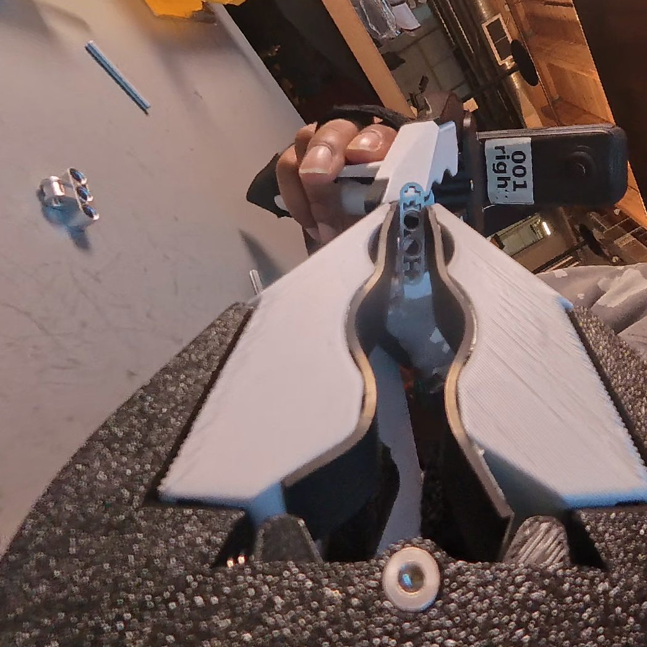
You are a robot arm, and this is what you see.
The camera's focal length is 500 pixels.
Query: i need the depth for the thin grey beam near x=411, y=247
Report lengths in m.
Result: 0.141 m
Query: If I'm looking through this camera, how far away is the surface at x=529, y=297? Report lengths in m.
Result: 0.093 m
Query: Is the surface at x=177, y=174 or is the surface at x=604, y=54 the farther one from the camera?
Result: the surface at x=604, y=54
